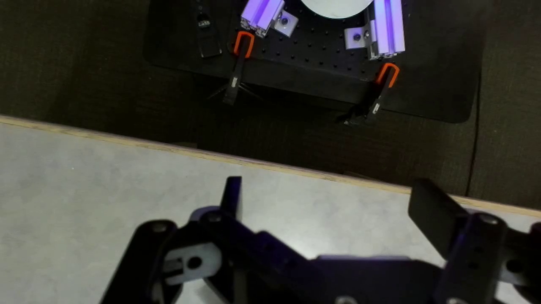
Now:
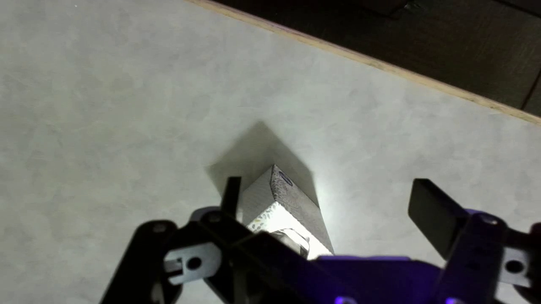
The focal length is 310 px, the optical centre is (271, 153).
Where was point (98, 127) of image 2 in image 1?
[92, 270]
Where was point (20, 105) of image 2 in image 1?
[18, 261]
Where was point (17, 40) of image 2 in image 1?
[19, 204]
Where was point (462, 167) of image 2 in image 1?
[422, 251]
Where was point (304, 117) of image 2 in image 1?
[279, 230]
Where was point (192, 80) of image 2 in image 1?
[177, 213]
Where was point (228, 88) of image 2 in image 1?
hidden
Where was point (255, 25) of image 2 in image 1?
[226, 162]
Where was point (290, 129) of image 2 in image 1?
hidden
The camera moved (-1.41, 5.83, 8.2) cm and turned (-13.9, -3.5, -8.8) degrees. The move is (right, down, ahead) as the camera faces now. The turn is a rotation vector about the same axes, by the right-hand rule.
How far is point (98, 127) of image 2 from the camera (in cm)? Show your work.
In image 1: (92, 270)
Lens distortion: small
Corrected for the turn = (92, 270) rotated by (13.9, 3.5, 8.8) degrees = (115, 163)
Shift in y = 163 - 127 = 36 px
Pixels from centre = 163 - 153 = 10 px
Depth = (focal length × move down - pixels from centre × move ahead) / shift = (310 × 5.83 - 10 × 8.2) / 36 = (1807.3 - 82) / 36 = 1725.3 / 36 = 47.9 cm
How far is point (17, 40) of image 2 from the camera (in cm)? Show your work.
In image 1: (19, 204)
Lens distortion: small
Corrected for the turn = (19, 204) rotated by (13.9, 3.5, 8.8) degrees = (49, 92)
Shift in y = 92 - 40 = 52 px
Pixels from centre = 92 - 153 = -61 px
Depth = (focal length × move down - pixels from centre × move ahead) / shift = (310 × 5.83 - (-61) × 8.2) / 52 = (1807.3 - (-500.2)) / 52 = 2307.5 / 52 = 44.4 cm
